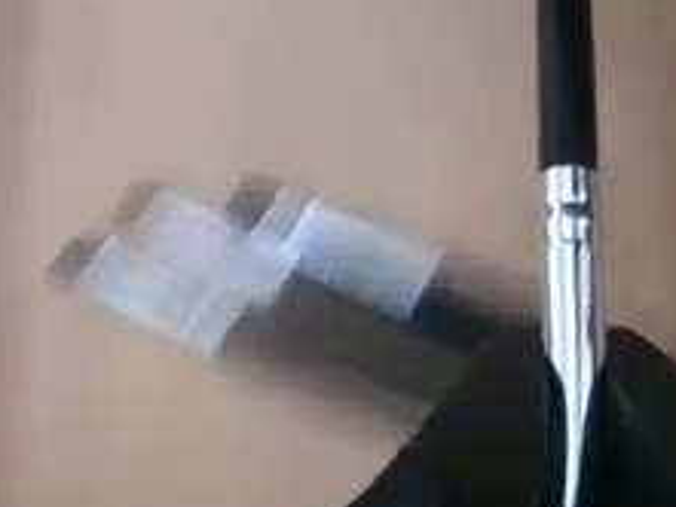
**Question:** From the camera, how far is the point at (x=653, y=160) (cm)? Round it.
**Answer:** 13 cm

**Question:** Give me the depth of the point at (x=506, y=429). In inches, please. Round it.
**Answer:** 3 in

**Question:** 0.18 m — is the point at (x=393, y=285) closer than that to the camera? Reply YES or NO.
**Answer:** YES

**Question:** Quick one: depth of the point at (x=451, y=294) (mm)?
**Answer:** 137 mm

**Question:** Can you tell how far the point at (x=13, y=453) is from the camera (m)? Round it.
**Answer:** 0.17 m

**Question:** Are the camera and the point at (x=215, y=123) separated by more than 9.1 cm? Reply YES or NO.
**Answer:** YES

